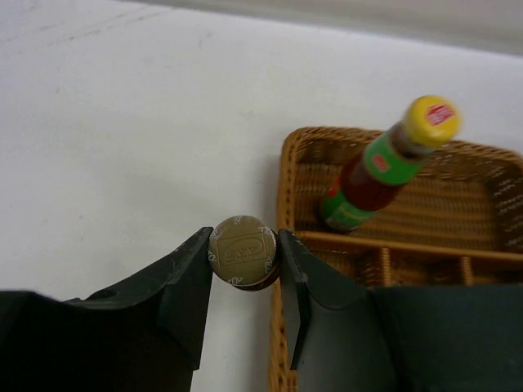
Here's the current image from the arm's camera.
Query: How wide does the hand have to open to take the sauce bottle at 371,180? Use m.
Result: 0.041 m
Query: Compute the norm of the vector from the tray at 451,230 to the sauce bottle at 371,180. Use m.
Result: 0.199 m
